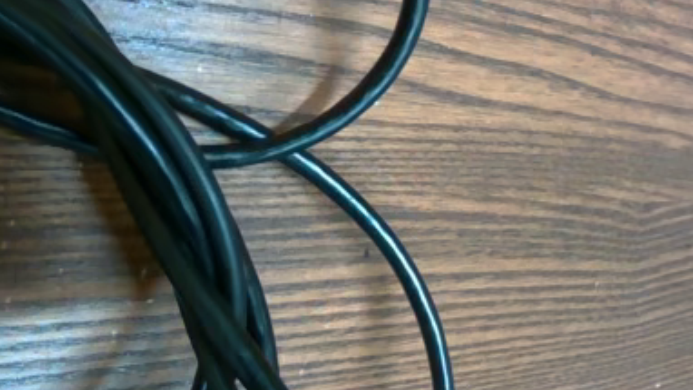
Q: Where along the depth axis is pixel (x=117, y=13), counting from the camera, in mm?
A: 105 mm.
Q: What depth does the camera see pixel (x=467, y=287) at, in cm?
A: 16.0 cm.
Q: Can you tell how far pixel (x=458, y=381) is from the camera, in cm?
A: 16.6 cm.
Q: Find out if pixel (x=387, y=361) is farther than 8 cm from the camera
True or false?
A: True.
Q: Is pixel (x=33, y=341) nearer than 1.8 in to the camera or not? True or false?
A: False.
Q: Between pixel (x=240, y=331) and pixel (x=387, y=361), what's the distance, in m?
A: 0.071 m.
